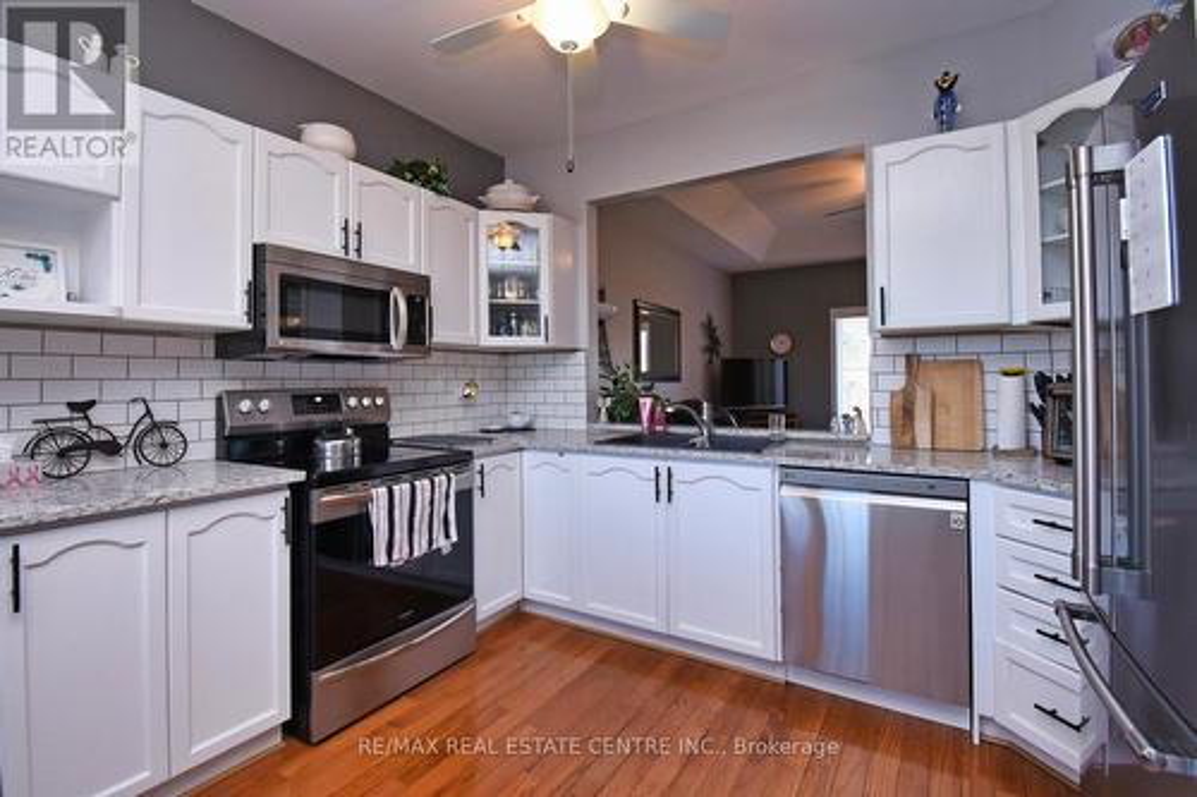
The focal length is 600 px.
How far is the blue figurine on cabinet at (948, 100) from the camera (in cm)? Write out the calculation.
Endpoints: (948, 69), (945, 131)
Real size ≈ 24.2 cm
Size in the image = sqrt((948 - 945)^2 + (131 - 69)^2) = 62 px
Depth = focal length * real size / size in the image = 600 * 24.2 / 62 = 234.2 cm
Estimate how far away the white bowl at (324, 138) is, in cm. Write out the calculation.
Endpoints: (299, 128), (357, 146)
Real size ≈ 24.6 cm
Size in the image = sqrt((357 - 299)^2 + (146 - 128)^2) = 61 px
Depth = focal length * real size / size in the image = 600 * 24.6 / 61 = 242.0 cm
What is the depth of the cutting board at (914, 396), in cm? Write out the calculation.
Endpoints: (911, 355), (911, 449)
Real size ≈ 39.4 cm
Size in the image = 449 - 355 = 94 px
Depth = focal length * real size / size in the image = 600 * 39.4 / 94 = 251.5 cm
